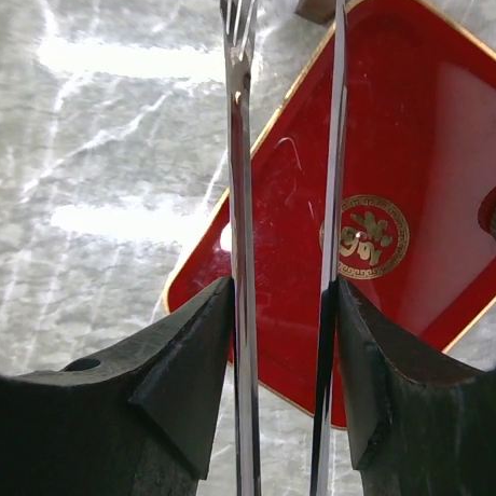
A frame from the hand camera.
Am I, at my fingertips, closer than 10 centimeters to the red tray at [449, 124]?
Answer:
No
